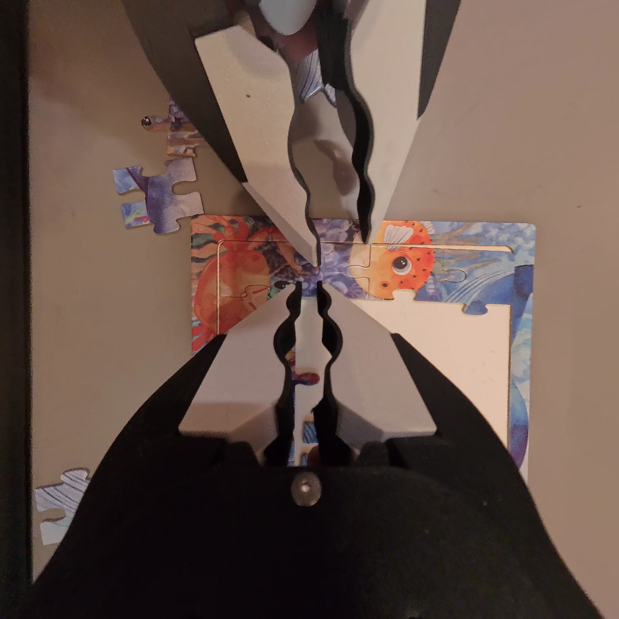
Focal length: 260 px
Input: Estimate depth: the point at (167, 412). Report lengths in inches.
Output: 2.6 in
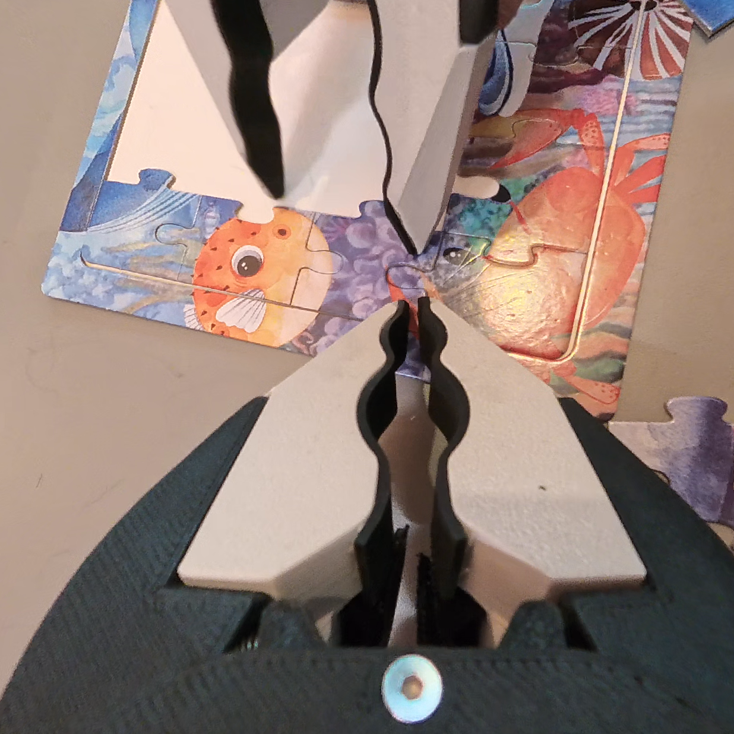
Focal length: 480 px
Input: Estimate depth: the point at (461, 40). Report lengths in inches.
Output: 3.6 in
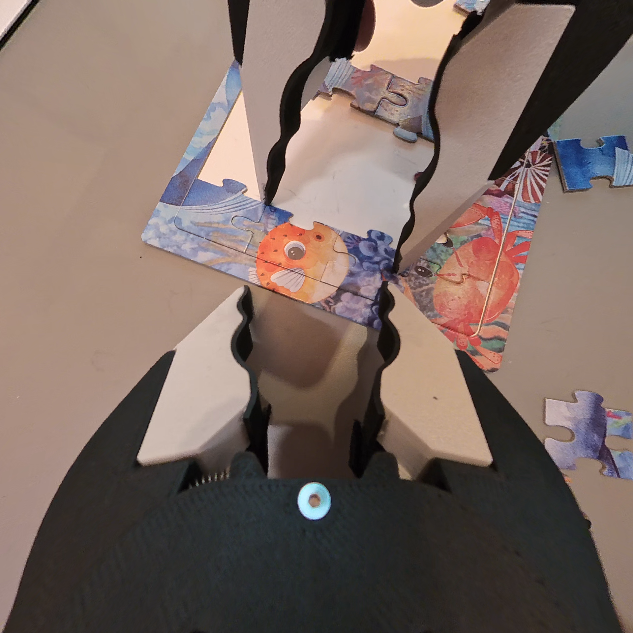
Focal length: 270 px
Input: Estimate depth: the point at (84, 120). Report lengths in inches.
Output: 6.6 in
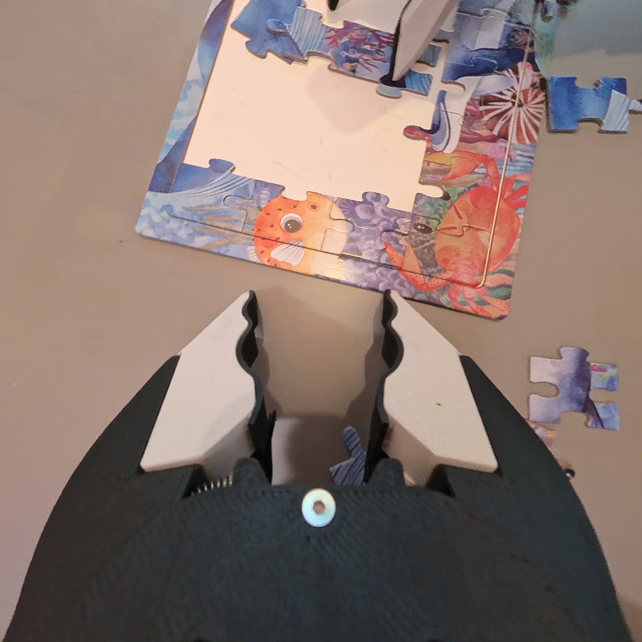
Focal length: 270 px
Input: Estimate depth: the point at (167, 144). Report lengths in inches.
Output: 6.4 in
